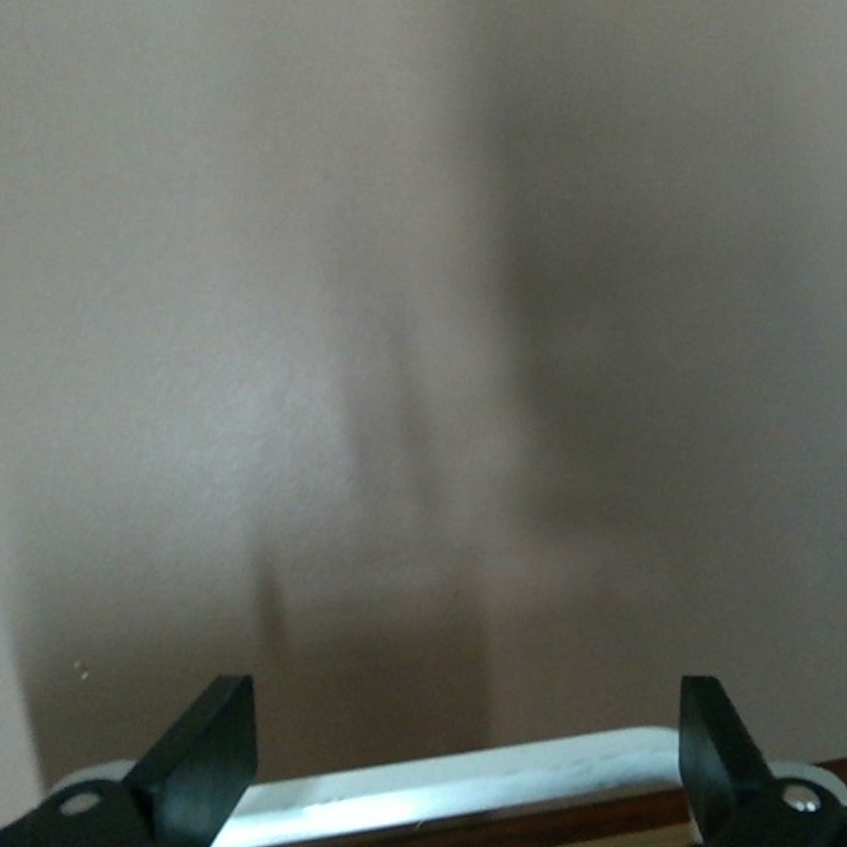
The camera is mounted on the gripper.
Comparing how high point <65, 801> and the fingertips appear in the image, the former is lower.
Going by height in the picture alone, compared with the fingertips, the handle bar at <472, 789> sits lower.
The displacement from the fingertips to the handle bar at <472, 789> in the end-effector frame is 0.1 centimetres right, 2.2 centimetres down and 0.1 centimetres back.
